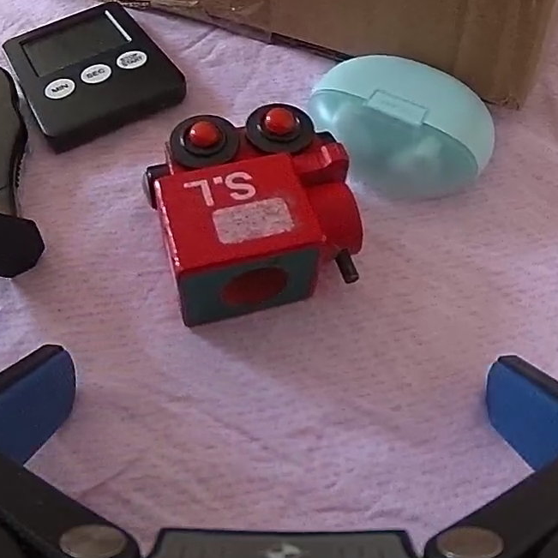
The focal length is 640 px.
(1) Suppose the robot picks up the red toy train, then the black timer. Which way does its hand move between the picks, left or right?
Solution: left
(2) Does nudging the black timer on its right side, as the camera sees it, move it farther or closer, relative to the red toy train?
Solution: farther
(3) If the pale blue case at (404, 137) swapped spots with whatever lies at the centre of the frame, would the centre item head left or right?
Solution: right
